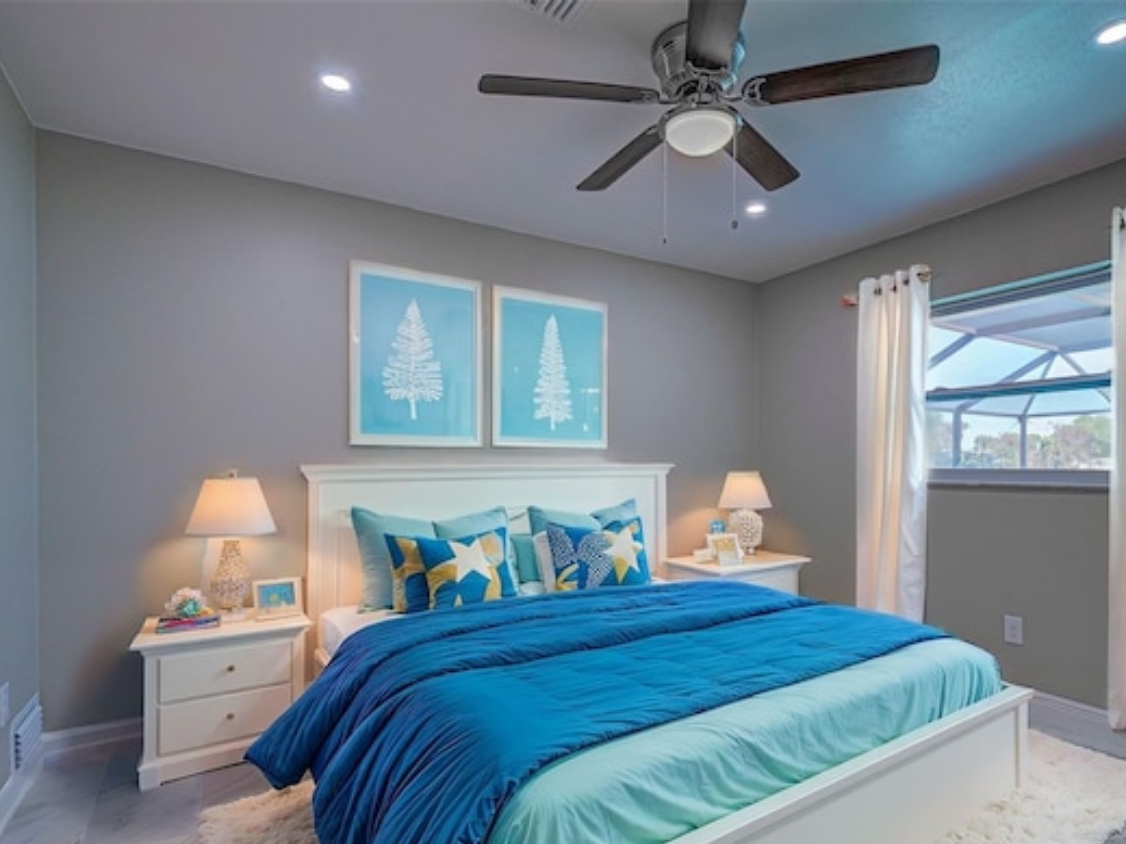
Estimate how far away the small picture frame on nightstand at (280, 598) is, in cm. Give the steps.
Endpoints: (252, 596), (301, 596)
Actual size: about 21.8 cm
Apparent size = 301 - 252 = 49 px
Focal length: about 630 px
Distance from the camera = focal length * actual size / apparent size = 630 * 21.8 / 49 = 280.3 cm
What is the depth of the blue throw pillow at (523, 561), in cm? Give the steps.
Endpoints: (521, 533), (529, 582)
Actual size: about 25.6 cm
Apparent size = sqrt((529 - 521)^2 + (582 - 533)^2) = 50 px
Distance from the camera = focal length * actual size / apparent size = 630 * 25.6 / 50 = 322.6 cm
